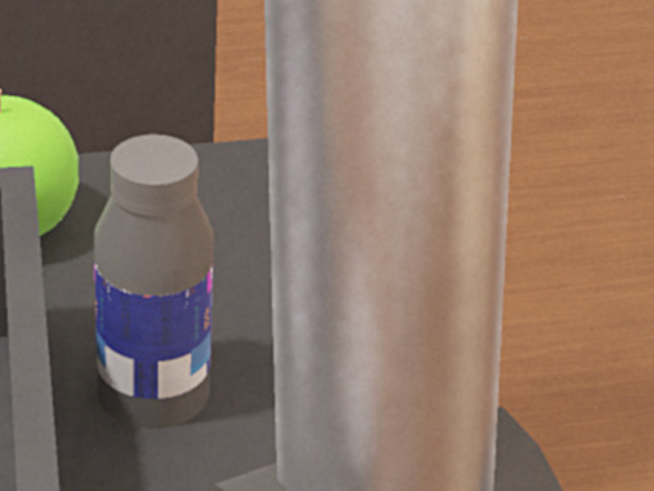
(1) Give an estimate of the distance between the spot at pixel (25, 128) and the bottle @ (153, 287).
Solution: 127 mm
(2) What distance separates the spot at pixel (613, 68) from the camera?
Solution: 2320 mm
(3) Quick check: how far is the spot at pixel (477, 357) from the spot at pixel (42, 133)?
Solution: 351 mm
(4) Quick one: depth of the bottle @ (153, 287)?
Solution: 641 mm
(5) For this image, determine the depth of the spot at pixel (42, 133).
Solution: 738 mm
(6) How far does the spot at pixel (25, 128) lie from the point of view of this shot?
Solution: 735 mm
